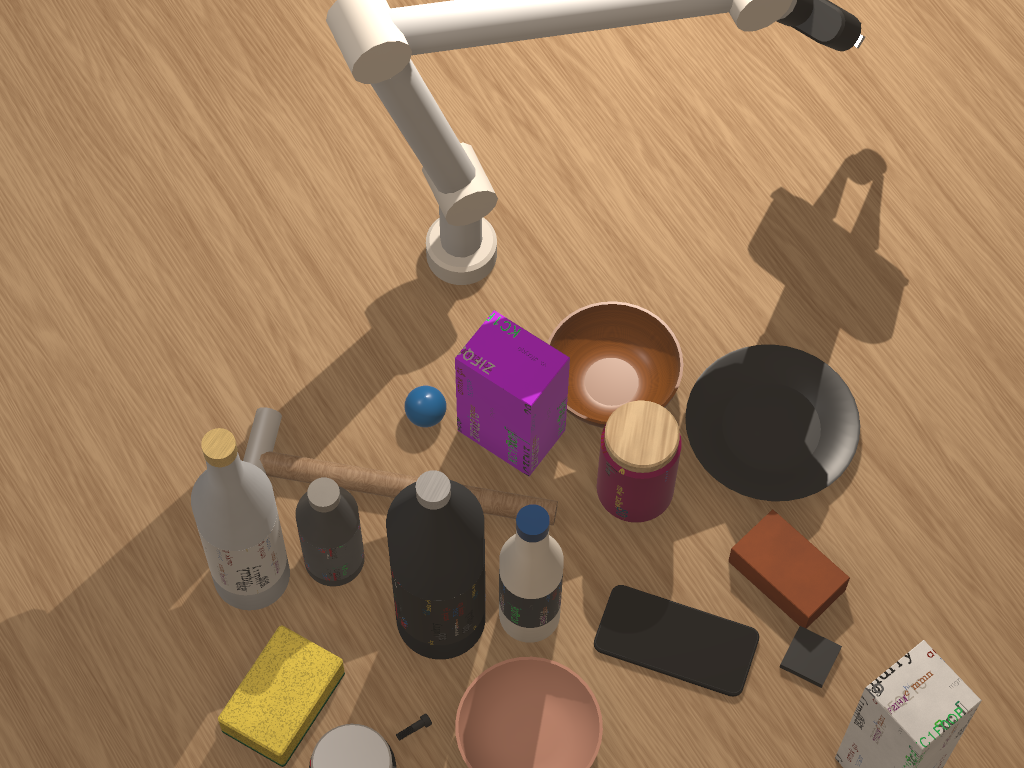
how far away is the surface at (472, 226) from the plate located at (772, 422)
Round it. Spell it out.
Thirty-seven centimetres
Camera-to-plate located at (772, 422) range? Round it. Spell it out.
Two hundred thirty-two centimetres
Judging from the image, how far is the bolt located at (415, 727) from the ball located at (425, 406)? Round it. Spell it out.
Thirty-three centimetres
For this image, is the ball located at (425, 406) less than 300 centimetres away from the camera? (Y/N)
Y
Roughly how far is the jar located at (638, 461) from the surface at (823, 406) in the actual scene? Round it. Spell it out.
Twenty-six centimetres
